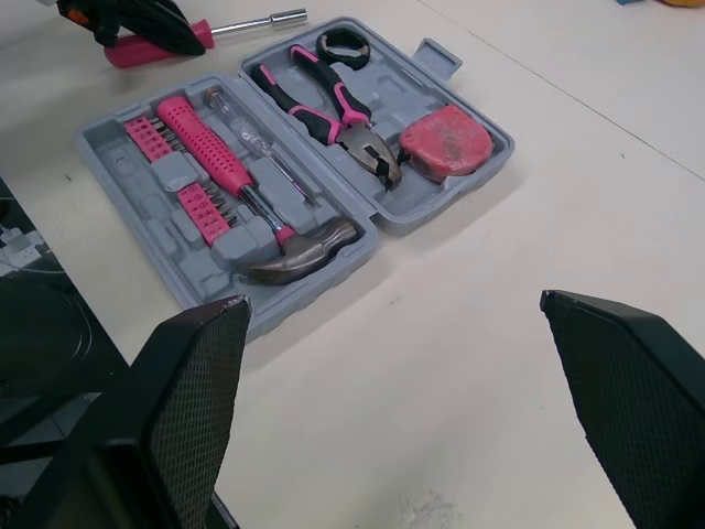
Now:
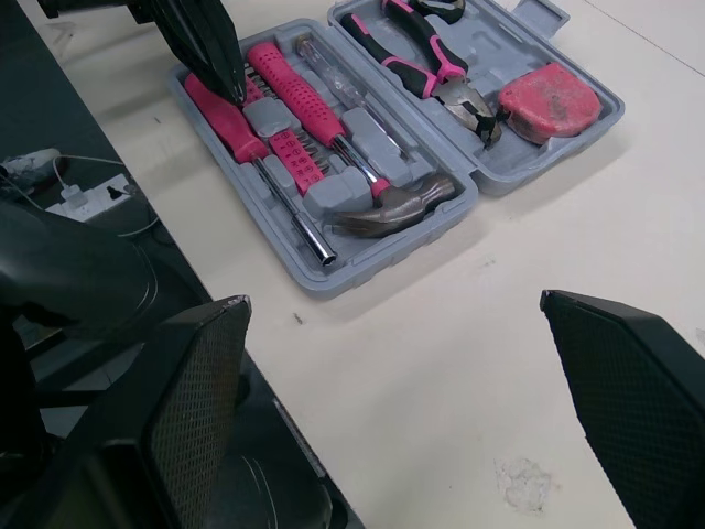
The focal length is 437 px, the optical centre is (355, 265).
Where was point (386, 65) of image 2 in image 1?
[292, 114]
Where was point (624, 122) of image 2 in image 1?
[517, 157]
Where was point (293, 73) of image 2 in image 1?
[202, 126]
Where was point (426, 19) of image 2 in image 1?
[332, 67]
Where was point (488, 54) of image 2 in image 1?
[393, 97]
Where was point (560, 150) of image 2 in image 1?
[455, 188]
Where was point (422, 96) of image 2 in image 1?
[327, 142]
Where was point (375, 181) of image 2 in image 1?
[279, 229]
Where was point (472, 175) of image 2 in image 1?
[372, 218]
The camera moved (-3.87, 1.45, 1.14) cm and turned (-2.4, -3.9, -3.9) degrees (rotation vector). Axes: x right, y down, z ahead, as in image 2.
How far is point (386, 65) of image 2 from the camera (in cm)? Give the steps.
In image 1: (292, 114)
Lens distortion: small
With the camera's turn undone = (292, 114) rotated by (2.4, 3.9, 3.9) degrees = (332, 91)
Disparity in x = 332 - 386 = -54 px
Pixels from centre = 332 - 355 = -23 px
Depth = (focal length × move right - pixels from centre × move ahead) / disparity = (437 × (-3.87) - (-23) × 1.14) / (-54) = (-1691.19 - (-26.22)) / (-54) = -1664.97 / (-54) = 30.8 cm
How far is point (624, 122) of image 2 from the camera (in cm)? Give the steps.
In image 1: (517, 157)
Lens distortion: small
With the camera's turn undone = (517, 157) rotated by (2.4, 3.9, 3.9) degrees = (562, 147)
Disparity in x = 562 - 624 = -62 px
Pixels from centre = 562 - 355 = 207 px
Depth = (focal length × move right - pixels from centre × move ahead) / disparity = (437 × (-3.87) - 207 × 1.14) / (-62) = (-1691.19 - 235.98) / (-62) = -1927.17 / (-62) = 31.1 cm
